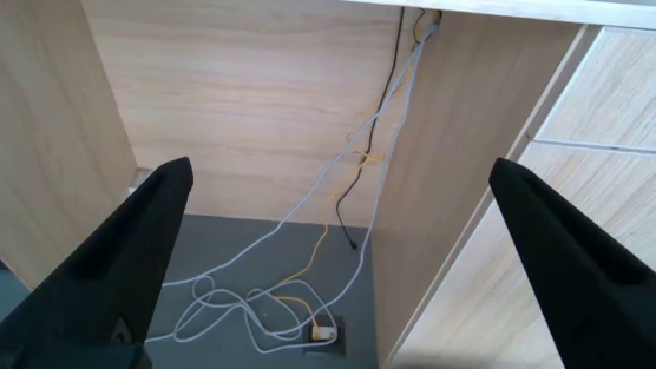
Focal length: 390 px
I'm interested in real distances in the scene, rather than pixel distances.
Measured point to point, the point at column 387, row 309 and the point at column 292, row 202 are 17 inches apart.
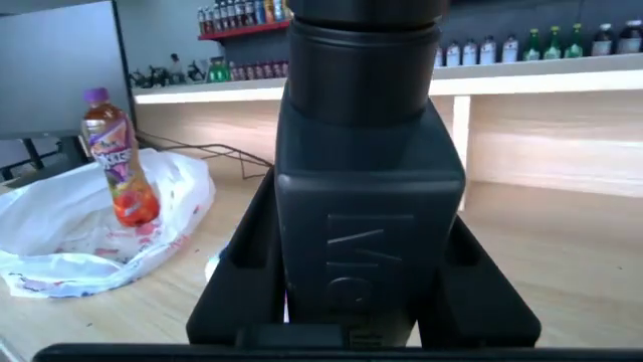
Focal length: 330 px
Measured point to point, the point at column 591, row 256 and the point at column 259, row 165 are 23 inches apart.
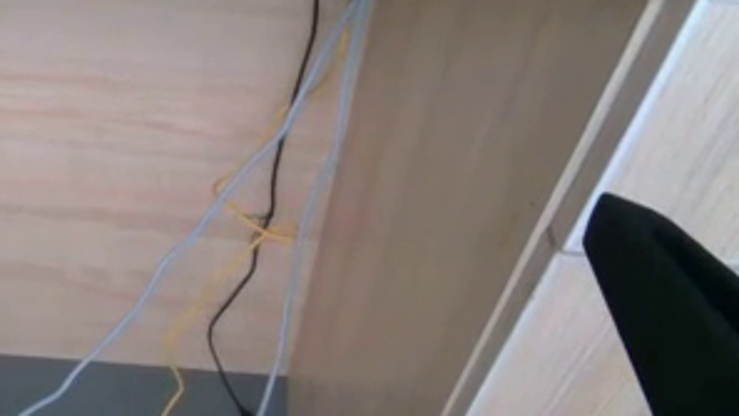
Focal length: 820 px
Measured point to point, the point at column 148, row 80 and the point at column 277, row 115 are 6 inches apart.
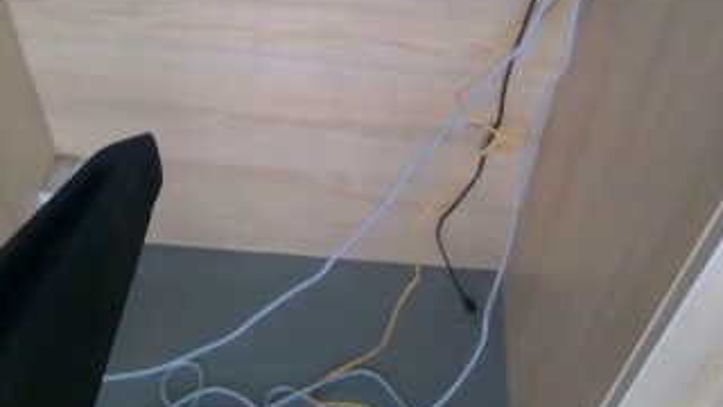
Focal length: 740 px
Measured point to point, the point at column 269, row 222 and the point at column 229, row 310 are 6 inches apart.
